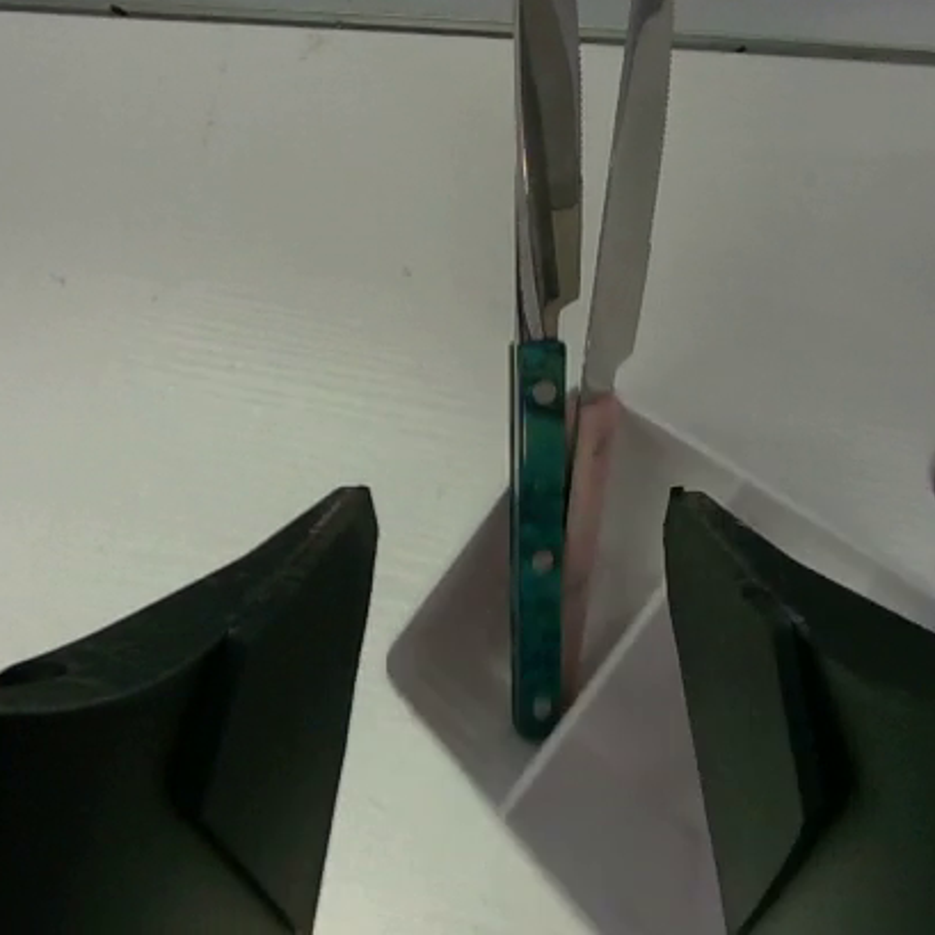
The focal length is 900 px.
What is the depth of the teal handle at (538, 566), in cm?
22.1
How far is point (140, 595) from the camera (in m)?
0.317
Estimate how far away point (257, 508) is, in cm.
31.3
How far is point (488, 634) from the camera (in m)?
0.235
